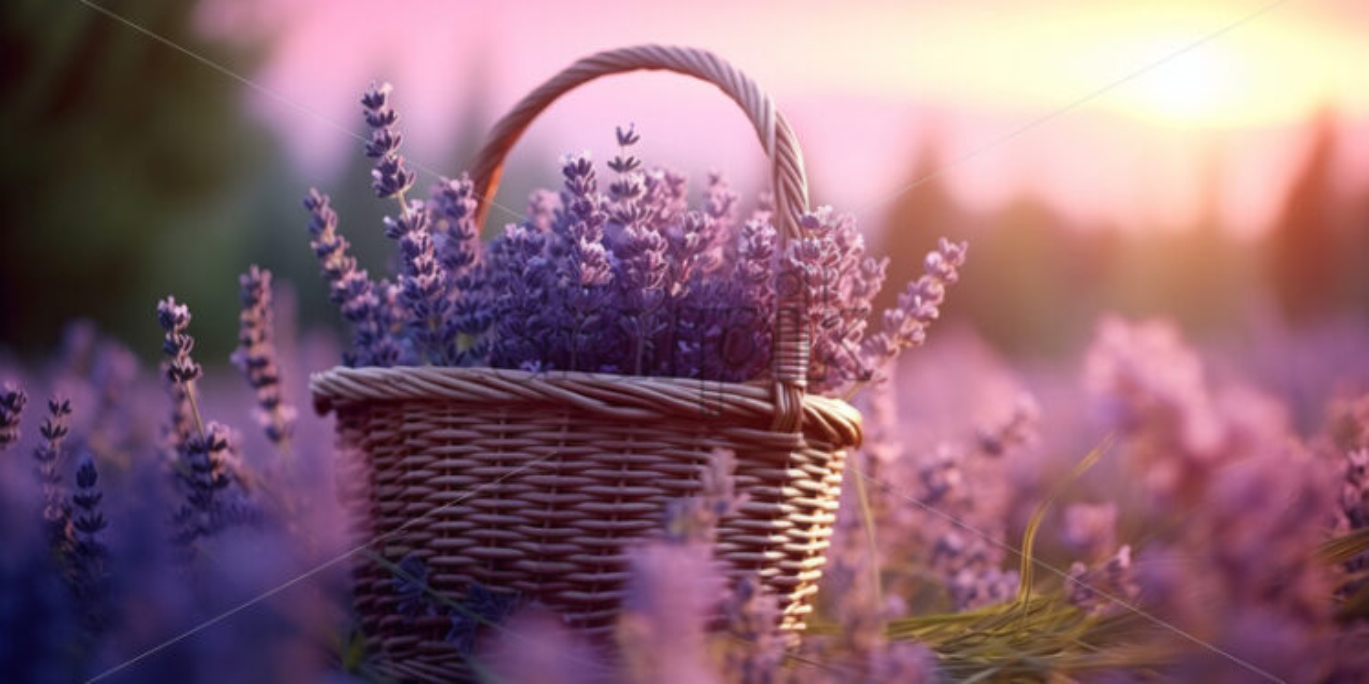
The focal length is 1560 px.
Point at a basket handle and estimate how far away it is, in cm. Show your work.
Location: (778, 178)
Edge pixels: (577, 64), (808, 364)
Size in the image = √((808 − 577)² + (364 − 64)²) = 379 px
True size ≈ 19.4 cm
Distance = focal length × true size ÷ size in the image = 1560 × 19.4 ÷ 379 = 79.9 cm
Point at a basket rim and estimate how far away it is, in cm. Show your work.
Location: (579, 394)
Edge pixels: (310, 377), (859, 416)
Size in the image = √((859 − 310)² + (416 − 377)²) = 550 px
True size ≈ 26.5 cm
Distance = focal length × true size ÷ size in the image = 1560 × 26.5 ÷ 550 = 75.2 cm
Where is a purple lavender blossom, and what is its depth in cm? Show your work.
Location: (262, 355)
Edge pixels: (249, 269), (277, 447)
Size in the image = √((277 − 249)² + (447 − 269)²) = 180 px
True size ≈ 10.7 cm
Distance = focal length × true size ÷ size in the image = 1560 × 10.7 ÷ 180 = 92.7 cm
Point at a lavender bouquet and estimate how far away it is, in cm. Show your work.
Location: (612, 277)
Edge pixels: (315, 249), (936, 304)
Size in the image = √((936 − 315)² + (304 − 249)²) = 623 px
True size ≈ 32.3 cm
Distance = focal length × true size ÷ size in the image = 1560 × 32.3 ÷ 623 = 80.9 cm
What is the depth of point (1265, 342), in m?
1.064
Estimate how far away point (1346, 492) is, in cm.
79.6
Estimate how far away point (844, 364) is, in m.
0.842
